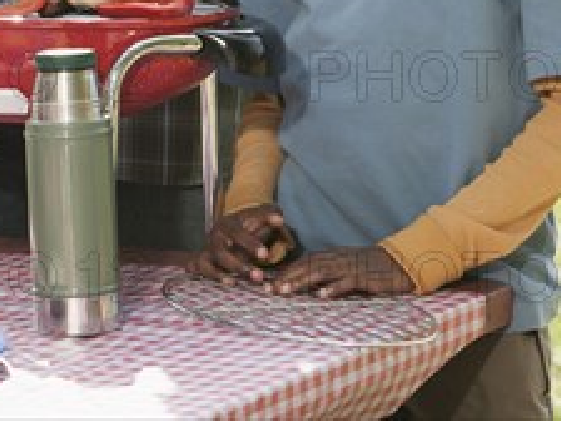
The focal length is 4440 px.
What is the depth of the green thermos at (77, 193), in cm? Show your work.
Opposite edges: (66, 49), (76, 337)
Real span across the view ≈ 30.6 cm
Apparent span = √((76 - 66)² + (337 - 49)²) = 288 px
Distance = focal length · real span / apparent span = 4440 · 30.6 / 288 = 471.8 cm
